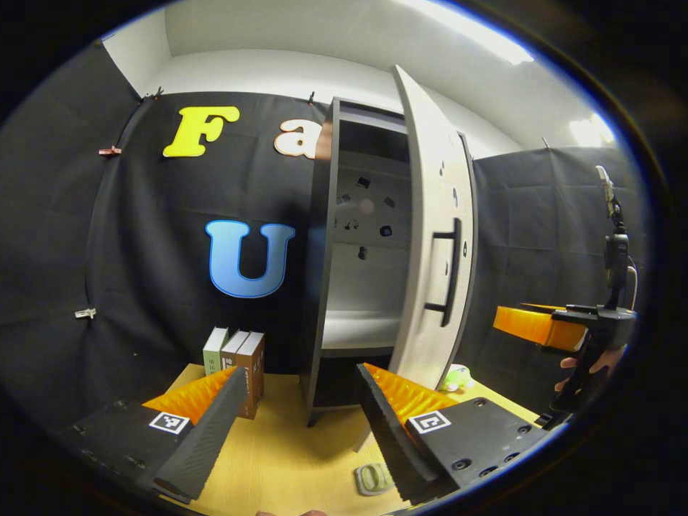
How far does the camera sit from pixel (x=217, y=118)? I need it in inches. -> Looks like 26.9in.
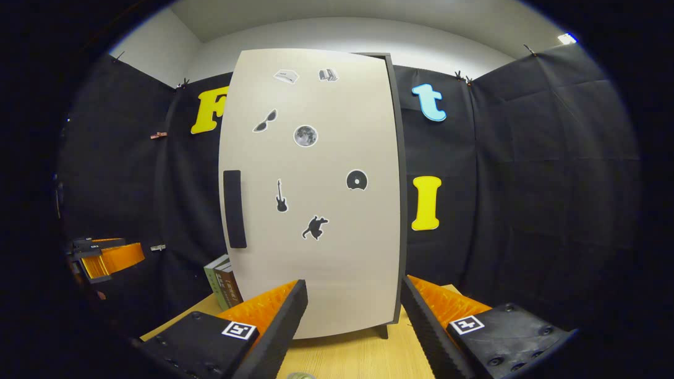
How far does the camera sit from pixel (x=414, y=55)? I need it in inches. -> Looks like 39.4in.
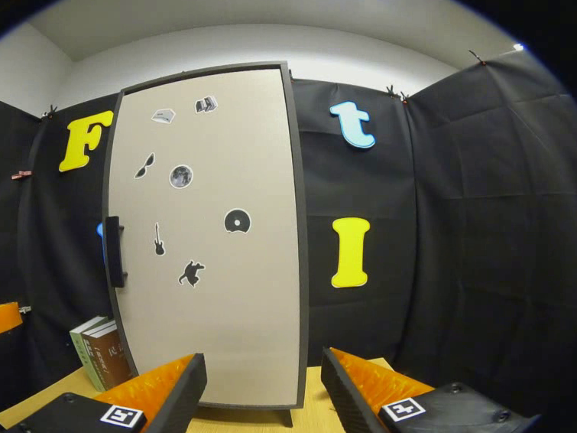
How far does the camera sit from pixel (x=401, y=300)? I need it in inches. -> Looks like 44.6in.
